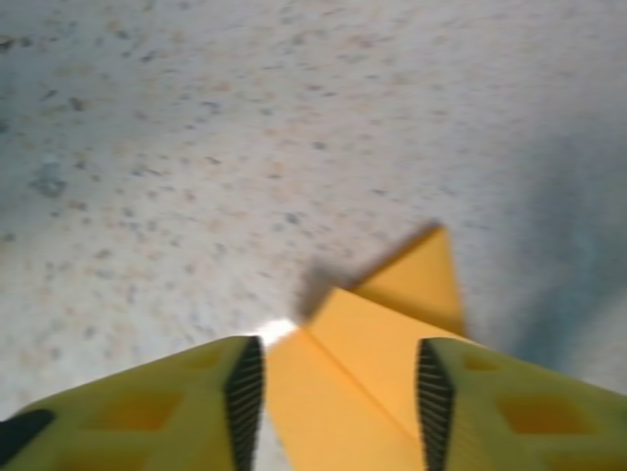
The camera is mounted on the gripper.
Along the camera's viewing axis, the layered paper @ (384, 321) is 0.19 m out.
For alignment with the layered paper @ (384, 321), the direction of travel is right.
